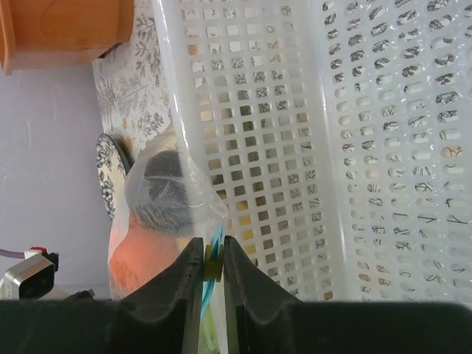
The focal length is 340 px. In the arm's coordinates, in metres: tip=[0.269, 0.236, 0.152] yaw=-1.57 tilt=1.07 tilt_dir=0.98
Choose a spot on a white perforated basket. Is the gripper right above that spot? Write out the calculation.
White perforated basket: pixel (332, 111)
Where the gripper would land: (385, 192)
Error right in the image ≈ -0.048 m
Error up in the image ≈ 0.047 m
Image right, in the arm's axes = (cos(yaw), sin(yaw)) = (cos(-1.57), sin(-1.57)) = (0.001, -1.000)
Image up, in the arm's axes = (-sin(yaw), cos(yaw)) = (1.000, 0.001)
Move = error right × image right + error up × image up = -0.048 × (0.001, -1.000) + 0.047 × (1.000, 0.001) = (0.047, 0.048) m
Target = tip + move = (0.269, 0.236) + (0.047, 0.048) = (0.316, 0.284) m
Distance to move = √(0.047² + 0.048²) = 0.067 m
Lined up (within 0.02 m)? 0.067 ≥ 0.02, so no
